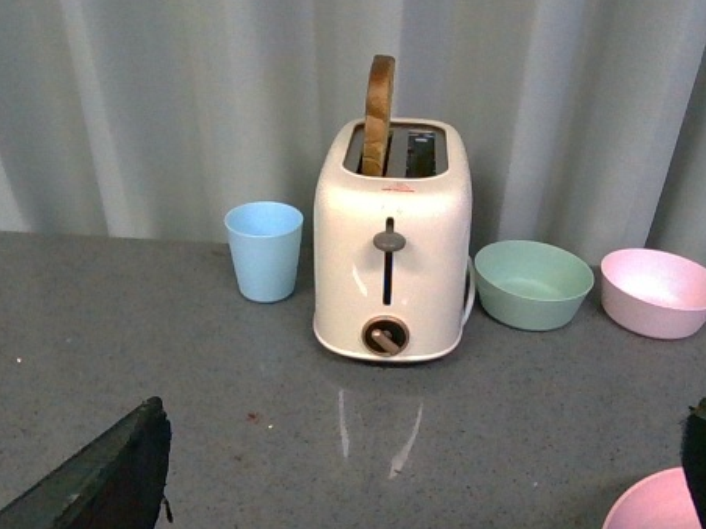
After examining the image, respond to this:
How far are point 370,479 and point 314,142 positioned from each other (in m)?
0.408

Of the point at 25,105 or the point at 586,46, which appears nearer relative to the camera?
the point at 586,46

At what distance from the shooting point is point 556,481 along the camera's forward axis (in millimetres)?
441

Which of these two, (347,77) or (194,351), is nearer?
(194,351)

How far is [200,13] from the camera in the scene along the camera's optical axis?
24.74 inches

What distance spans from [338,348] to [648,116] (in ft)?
1.260

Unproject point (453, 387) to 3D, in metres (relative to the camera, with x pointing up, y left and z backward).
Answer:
(-0.106, -0.087, -0.531)

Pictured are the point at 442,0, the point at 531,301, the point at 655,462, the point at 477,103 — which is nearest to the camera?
the point at 655,462

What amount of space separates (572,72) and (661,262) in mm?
224

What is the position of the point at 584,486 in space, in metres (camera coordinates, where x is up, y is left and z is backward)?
(-0.160, -0.167, -0.437)

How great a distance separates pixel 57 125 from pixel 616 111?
61.8 cm

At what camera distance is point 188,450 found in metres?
0.465

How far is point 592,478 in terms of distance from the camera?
445mm

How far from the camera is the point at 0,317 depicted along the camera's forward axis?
61.3cm

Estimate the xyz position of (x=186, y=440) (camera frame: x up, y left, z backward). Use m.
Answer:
(-0.135, 0.127, -0.473)

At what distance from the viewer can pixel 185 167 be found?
2.410ft

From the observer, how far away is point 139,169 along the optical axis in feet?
2.362

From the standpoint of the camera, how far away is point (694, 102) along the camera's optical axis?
2.127ft

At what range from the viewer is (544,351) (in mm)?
576

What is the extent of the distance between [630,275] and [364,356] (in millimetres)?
326

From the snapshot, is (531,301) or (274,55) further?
(274,55)

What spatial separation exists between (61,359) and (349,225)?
0.292m

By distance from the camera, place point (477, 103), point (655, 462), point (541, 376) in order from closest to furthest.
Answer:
point (655, 462)
point (541, 376)
point (477, 103)
